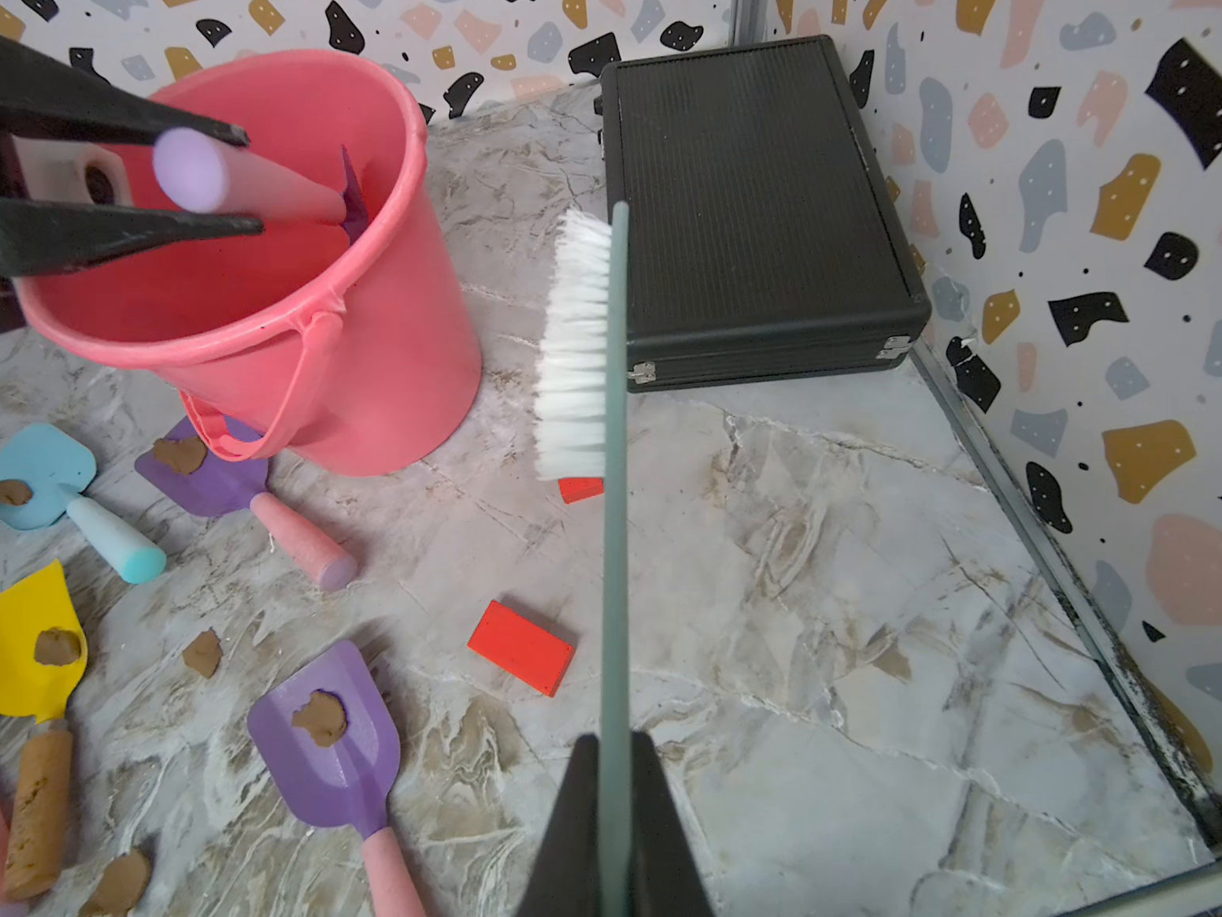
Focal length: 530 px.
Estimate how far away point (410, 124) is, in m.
0.272
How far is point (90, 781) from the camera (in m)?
0.328
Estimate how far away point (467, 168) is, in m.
0.532
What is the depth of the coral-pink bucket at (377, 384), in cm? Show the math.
True span ~ 22.2 cm
Opposite edges: (194, 420), (416, 102)
Apparent span = sqrt((416 - 194)**2 + (420 - 102)**2) = 388 px
Depth = focal length * true span / apparent span = 530 * 22.2 / 388 = 30.3 cm
